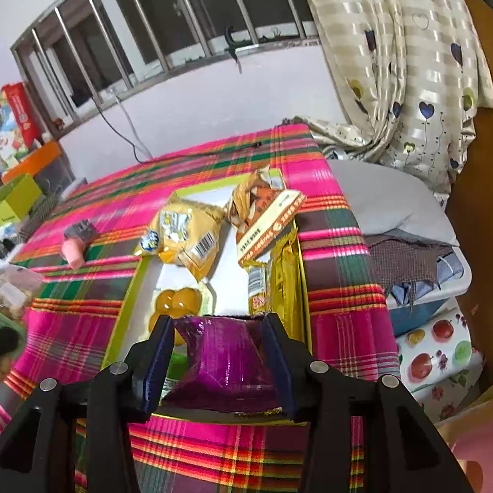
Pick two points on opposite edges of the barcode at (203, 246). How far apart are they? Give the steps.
Real size ≈ 2.5 cm
Edges: (196, 255), (213, 236)
Size in the image = √((213 − 196)² + (255 − 236)²) = 25 px
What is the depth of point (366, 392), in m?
0.063
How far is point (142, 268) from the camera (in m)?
0.245
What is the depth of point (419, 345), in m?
0.545
